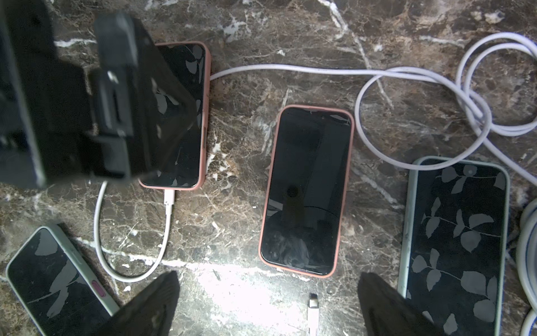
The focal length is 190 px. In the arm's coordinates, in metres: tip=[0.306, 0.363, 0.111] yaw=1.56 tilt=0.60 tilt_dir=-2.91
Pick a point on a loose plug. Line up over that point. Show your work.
Loose plug: at (313, 305)
Spot straight below the gripper: (281, 240)
Gap right in the image ≈ 0.030 m
Gap up in the image ≈ -0.057 m
Image right, in the arm's axes = (cos(yaw), sin(yaw)) = (cos(1.56), sin(1.56)) = (0.011, 1.000)
Image up, in the arm's axes = (-sin(yaw), cos(yaw)) = (-1.000, 0.011)
Move = gap right * image right + gap up * image up = 0.030 * (0.011, 1.000) + (-0.057) * (-1.000, 0.011) = (0.057, 0.029) m
Goal = tip + move = (0.306, 0.363) + (0.057, 0.029) = (0.363, 0.392) m
Distance to move = sqrt(0.057^2 + 0.029^2) = 0.064 m
Lined up already (within 0.02 m)? 0.064 >= 0.02, so no
